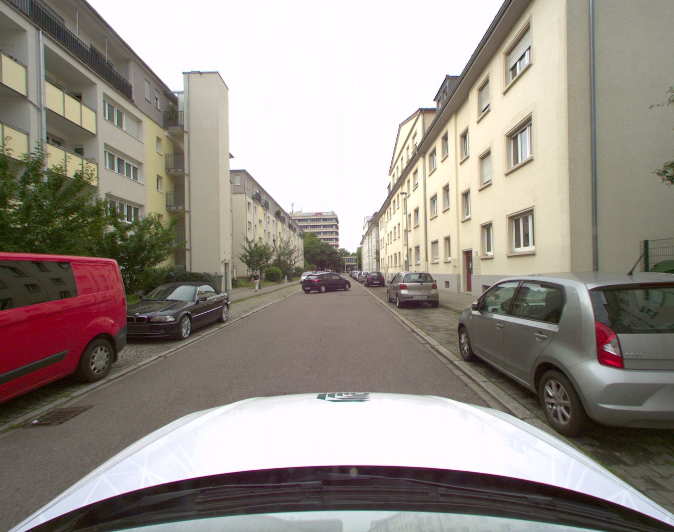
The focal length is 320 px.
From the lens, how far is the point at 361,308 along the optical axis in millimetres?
13051

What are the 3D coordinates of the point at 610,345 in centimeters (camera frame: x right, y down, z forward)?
(227, 65, 264)

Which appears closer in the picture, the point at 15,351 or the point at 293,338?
the point at 15,351

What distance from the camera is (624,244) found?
8803 millimetres

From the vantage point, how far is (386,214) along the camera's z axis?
147 feet

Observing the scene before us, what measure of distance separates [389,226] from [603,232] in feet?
111

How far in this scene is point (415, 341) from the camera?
687 cm

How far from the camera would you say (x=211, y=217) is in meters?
23.7

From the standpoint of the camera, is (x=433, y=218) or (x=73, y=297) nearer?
(x=73, y=297)

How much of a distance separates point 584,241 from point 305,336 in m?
8.06

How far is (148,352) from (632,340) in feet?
25.7

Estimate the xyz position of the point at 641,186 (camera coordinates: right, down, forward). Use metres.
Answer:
(8.37, -2.17, 8.81)

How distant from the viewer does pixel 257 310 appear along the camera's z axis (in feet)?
44.7

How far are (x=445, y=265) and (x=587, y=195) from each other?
11037mm

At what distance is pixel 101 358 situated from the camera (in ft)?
16.7

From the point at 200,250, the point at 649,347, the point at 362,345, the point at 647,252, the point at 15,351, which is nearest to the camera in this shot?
the point at 649,347

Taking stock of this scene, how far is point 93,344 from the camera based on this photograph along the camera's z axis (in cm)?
497

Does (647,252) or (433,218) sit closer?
(647,252)

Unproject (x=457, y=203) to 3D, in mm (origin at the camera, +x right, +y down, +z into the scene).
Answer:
(6582, -3388, 17602)

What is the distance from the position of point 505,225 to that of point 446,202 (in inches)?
310

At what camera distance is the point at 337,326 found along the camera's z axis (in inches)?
349

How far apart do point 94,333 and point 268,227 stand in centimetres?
5301

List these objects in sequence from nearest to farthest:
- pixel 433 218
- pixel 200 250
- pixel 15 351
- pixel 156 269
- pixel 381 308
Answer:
pixel 15 351
pixel 381 308
pixel 156 269
pixel 433 218
pixel 200 250
